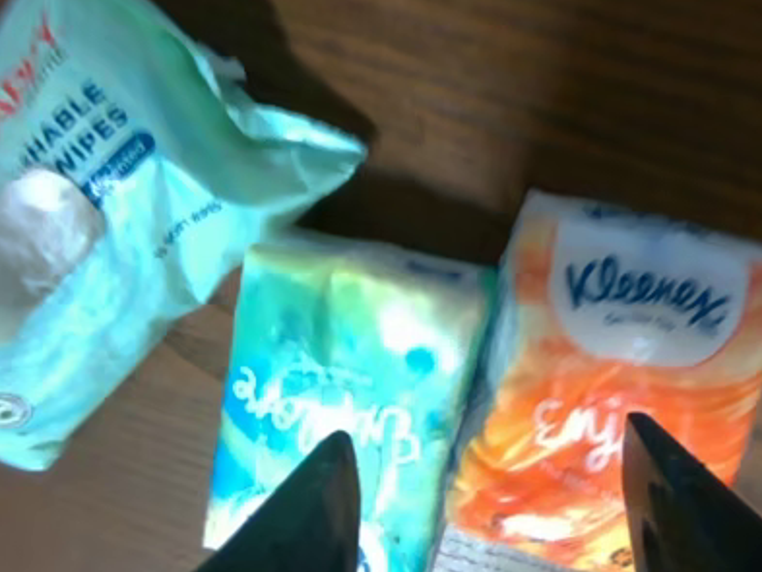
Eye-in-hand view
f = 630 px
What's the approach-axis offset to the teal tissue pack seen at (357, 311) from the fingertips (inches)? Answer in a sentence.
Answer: The fingertips would come level with the teal tissue pack seen at (357, 311) after a forward move of 1.5 in.
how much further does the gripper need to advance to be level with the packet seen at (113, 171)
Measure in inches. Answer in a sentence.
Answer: Depth-wise, along the approach, the packet seen at (113, 171) lies in front of the fingers by 1.7 in.
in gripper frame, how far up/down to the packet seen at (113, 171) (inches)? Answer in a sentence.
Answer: The TCP, moving up or down in the gripper's own frame to center on the packet seen at (113, 171), needs to go 1.4 in up.
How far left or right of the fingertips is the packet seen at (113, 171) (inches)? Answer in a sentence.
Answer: Taken left-right from the claw, the packet seen at (113, 171) is located 2.7 in left.
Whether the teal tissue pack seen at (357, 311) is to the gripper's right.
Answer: No
